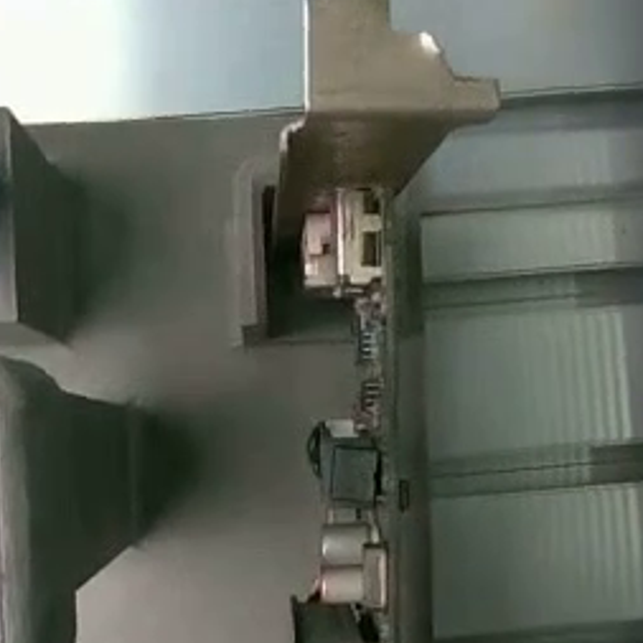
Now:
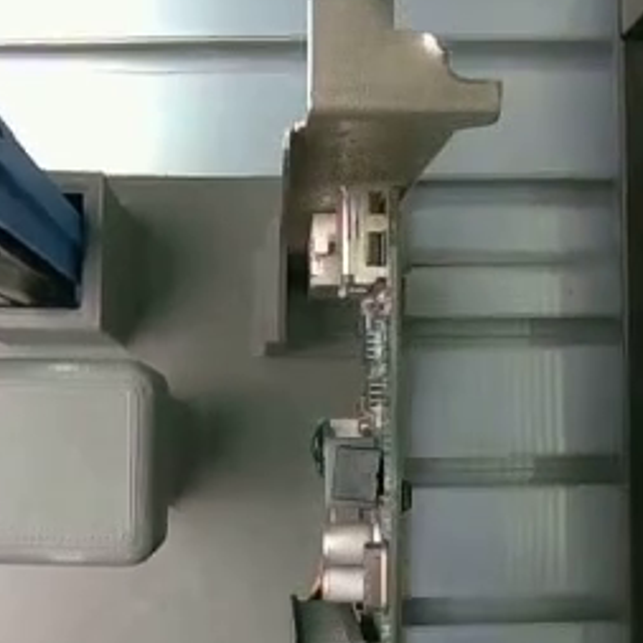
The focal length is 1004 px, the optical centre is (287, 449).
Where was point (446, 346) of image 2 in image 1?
[468, 316]
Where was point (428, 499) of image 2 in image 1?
[456, 509]
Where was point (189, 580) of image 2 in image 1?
[164, 635]
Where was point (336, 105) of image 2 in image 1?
moved
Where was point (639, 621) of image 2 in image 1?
out of view
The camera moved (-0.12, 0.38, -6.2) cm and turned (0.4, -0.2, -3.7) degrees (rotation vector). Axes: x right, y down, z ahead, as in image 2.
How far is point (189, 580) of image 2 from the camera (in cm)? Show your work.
Same point in image 1: (164, 635)
Lens distortion: small
Corrected for the turn = (164, 635) rotated by (-0.4, 0.2, 3.7) degrees = (155, 634)
Disparity in y = 634 − 580 = 54 px
Pixels from centre = 634 − 449 = 185 px
Depth = (focal length × move down − pixels from centre × move ahead) ÷ disparity = (1004 × 0.38 − 185 × (-6.2)) ÷ 54 = (381.52 − (-1147)) ÷ 54 = 1528.52 ÷ 54 = 28.3 cm
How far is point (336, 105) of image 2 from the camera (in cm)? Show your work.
Same point in image 1: it moved, so can't triangulate
Estimated depth ≈ 11.7 cm
